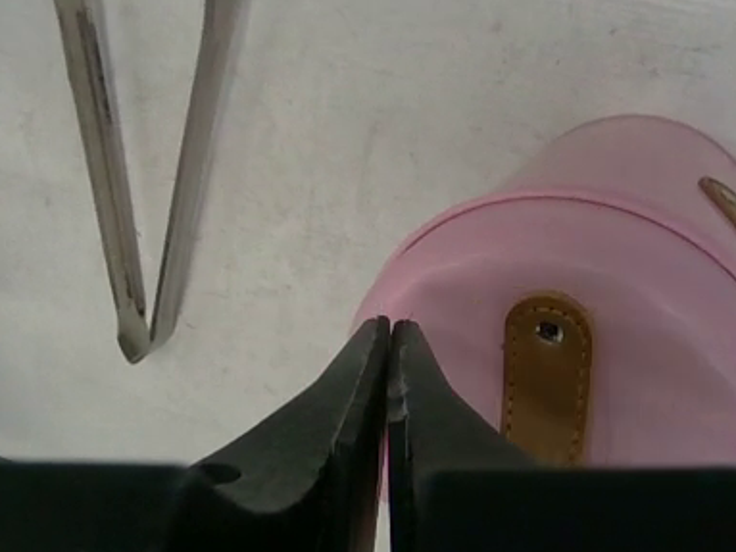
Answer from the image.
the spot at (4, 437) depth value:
21.4 in.
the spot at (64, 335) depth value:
19.0 in.
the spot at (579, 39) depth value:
11.5 in.
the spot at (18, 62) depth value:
16.8 in.
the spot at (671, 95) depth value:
11.2 in.
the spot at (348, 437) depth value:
3.6 in.
